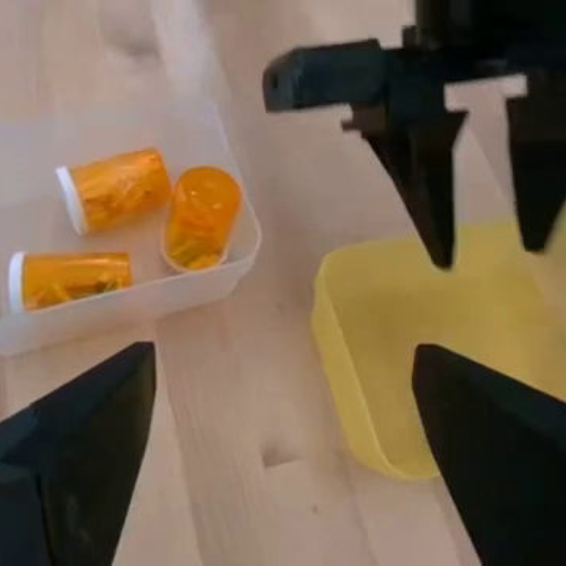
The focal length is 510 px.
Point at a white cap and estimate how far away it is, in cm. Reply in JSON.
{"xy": [73, 198], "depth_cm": 32.3}
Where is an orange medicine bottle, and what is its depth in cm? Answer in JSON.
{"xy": [208, 194], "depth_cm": 29.9}
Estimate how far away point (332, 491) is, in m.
0.299
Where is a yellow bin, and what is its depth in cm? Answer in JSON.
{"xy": [551, 316], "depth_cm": 34.5}
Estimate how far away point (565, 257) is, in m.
0.325
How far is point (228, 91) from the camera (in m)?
0.420
